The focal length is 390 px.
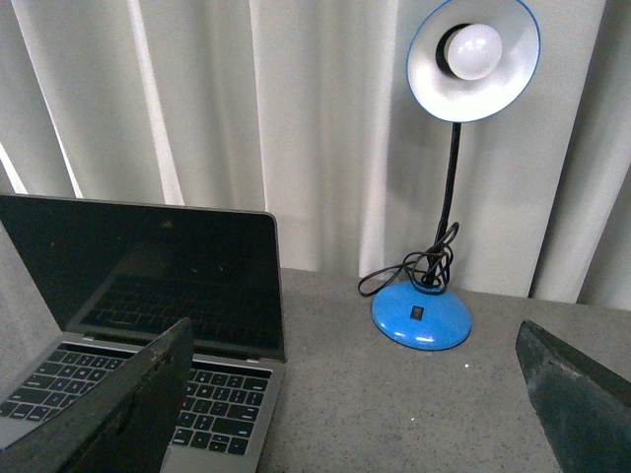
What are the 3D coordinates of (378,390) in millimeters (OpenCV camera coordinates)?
(72, 173, 451)

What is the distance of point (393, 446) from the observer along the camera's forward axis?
1.287 feet

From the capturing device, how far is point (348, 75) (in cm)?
53.6

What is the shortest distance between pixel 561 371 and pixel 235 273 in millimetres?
348

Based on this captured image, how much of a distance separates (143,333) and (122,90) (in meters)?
0.37

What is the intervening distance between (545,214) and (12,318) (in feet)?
2.50

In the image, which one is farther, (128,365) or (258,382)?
(258,382)

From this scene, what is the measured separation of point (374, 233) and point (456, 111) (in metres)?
0.25

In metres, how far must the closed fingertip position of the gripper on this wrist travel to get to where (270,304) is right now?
0.33

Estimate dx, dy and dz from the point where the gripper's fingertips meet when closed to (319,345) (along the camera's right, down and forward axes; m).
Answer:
(-0.003, 0.114, 0.415)

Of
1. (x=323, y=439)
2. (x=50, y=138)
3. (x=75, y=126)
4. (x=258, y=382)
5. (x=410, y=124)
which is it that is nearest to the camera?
(x=323, y=439)

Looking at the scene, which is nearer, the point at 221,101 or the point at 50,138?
the point at 221,101

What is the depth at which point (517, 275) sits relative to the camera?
0.59 metres

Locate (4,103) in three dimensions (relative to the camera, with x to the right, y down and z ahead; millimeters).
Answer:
(-500, -220, 624)

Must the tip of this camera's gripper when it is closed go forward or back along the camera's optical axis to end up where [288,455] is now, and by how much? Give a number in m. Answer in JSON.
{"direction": "forward", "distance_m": 0.282}

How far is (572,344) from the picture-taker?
519 millimetres

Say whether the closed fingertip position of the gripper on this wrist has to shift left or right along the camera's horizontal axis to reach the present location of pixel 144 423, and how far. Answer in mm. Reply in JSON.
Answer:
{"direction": "left", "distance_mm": 41}

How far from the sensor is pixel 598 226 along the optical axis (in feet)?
1.72

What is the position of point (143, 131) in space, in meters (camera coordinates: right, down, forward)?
(-0.275, -0.175, 0.622)

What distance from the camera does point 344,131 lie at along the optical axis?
0.58 meters

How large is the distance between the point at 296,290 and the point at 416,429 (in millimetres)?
277

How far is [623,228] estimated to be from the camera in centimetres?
53.6

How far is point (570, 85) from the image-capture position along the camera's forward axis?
1.468ft

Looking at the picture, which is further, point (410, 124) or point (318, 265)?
point (318, 265)

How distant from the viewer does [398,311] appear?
1.772 ft

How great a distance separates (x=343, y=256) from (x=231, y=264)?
31.8 cm

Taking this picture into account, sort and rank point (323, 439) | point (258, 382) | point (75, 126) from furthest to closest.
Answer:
point (75, 126) → point (258, 382) → point (323, 439)
